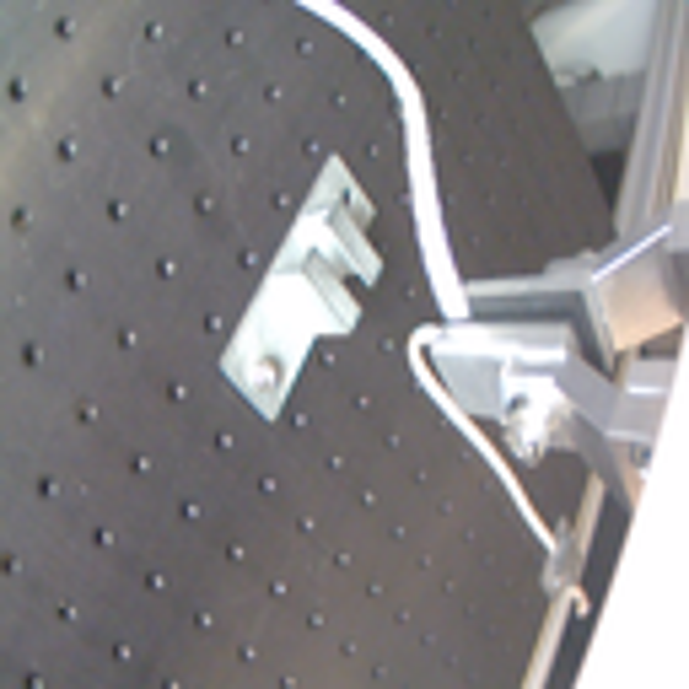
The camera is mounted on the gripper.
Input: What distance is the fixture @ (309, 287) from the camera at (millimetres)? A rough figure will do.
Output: Depth: 213 mm.
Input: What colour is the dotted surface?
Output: The dotted surface is dark grey.
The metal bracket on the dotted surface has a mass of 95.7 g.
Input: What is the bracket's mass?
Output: 95.7 g
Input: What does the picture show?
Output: A metal bracket lies on a dark surface dotted with a grid of small holes or bumps, with white cabling and a metal gripper mechanism at the right.
